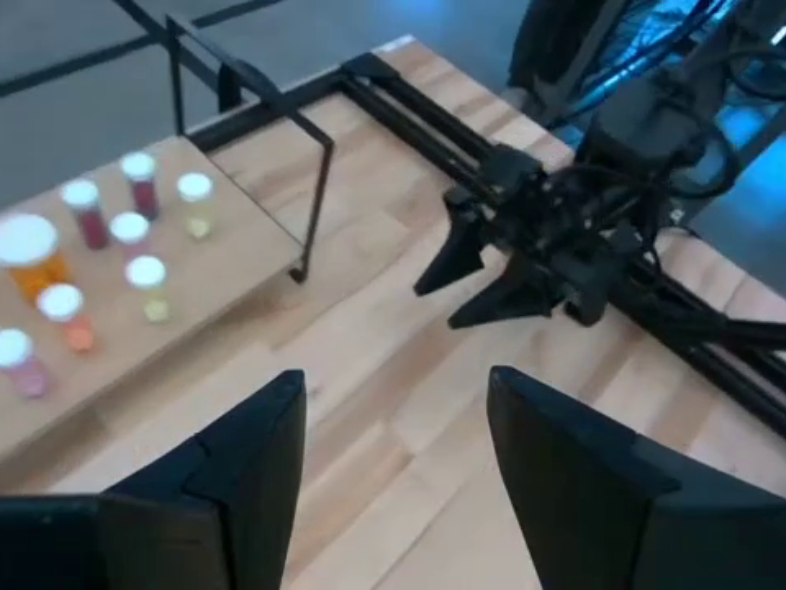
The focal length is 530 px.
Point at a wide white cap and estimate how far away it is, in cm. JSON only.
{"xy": [59, 302], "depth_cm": 36.7}
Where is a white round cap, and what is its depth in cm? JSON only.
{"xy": [5, 349], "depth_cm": 34.2}
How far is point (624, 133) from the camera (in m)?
0.371
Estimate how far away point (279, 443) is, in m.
0.081
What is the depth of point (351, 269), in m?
0.559
